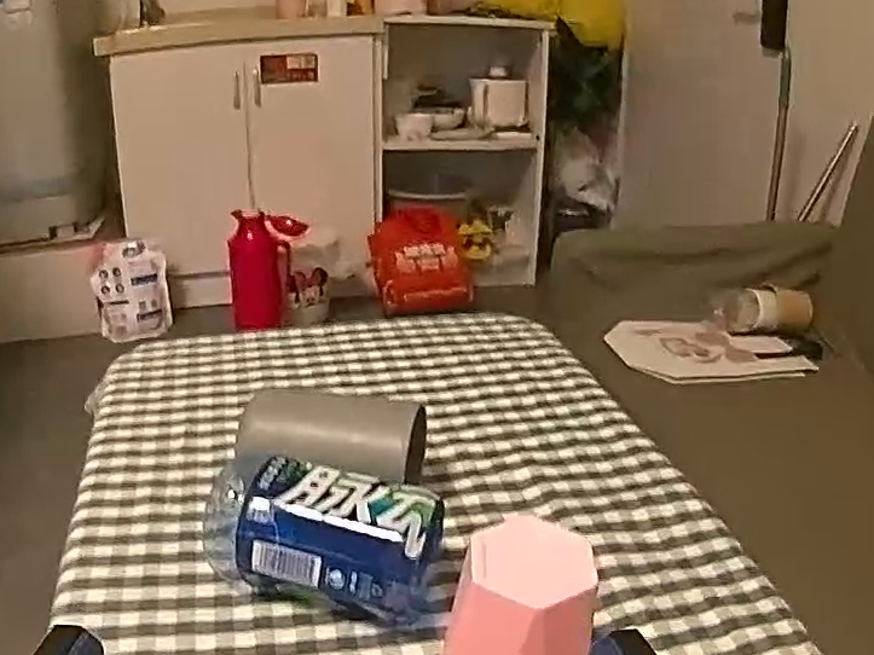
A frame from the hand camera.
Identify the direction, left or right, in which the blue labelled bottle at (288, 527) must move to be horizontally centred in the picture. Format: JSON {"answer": "right"}
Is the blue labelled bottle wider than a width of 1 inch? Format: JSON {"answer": true}
